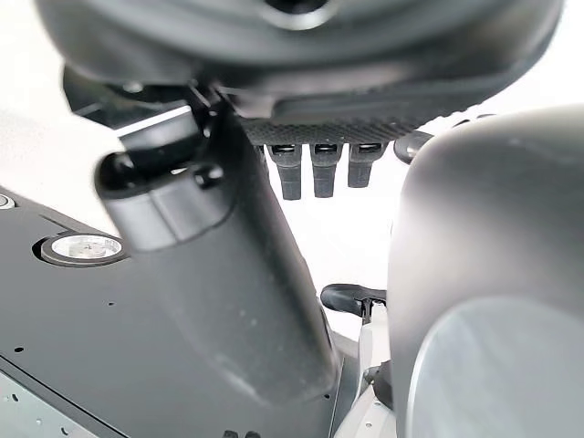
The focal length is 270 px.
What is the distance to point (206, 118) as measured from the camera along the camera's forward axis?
61mm

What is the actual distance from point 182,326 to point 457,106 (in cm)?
8.9

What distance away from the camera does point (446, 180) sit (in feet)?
0.396

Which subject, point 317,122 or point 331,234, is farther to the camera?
point 331,234

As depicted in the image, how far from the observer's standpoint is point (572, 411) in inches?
3.57

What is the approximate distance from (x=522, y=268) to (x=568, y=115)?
5.8 centimetres

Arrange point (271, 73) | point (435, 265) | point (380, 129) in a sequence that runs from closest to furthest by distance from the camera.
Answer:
point (271, 73), point (380, 129), point (435, 265)

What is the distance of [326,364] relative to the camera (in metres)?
0.098

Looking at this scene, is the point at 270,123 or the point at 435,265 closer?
the point at 270,123

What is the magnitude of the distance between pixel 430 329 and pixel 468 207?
0.197 ft

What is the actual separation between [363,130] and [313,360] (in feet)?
0.246

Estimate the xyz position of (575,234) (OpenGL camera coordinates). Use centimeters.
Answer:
(8.5, -0.2, -8.2)

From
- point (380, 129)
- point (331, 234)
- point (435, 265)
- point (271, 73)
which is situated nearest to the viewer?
point (271, 73)

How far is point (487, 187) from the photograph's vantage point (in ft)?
0.356

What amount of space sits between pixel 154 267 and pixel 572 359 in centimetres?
12.7

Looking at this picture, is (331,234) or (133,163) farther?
(331,234)

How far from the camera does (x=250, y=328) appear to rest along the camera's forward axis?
7.7 cm

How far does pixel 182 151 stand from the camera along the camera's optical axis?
0.200 ft

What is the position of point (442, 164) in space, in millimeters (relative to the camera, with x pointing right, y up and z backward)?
(69, 28, -125)

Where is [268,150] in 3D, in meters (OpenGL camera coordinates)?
(-0.009, 0.033, -0.118)

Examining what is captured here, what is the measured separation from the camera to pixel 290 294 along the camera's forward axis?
0.079 meters

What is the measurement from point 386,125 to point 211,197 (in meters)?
0.049

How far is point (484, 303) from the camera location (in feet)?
0.364
